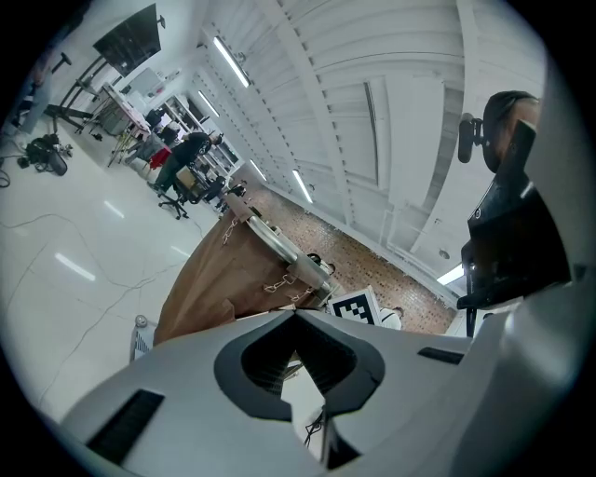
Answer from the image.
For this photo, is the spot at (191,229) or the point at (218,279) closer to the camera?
point at (218,279)
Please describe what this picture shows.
A wide-angle view past a gripper shows a white workshop-like room with a brown cloth hung with chains, a black-and-white patterned marker, ceiling lights, and cluttered desks in the background.
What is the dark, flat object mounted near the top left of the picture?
It appears to be a flat-screen display.
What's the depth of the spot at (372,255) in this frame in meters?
3.8
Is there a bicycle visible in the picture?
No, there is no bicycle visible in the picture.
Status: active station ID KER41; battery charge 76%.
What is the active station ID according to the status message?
KER41
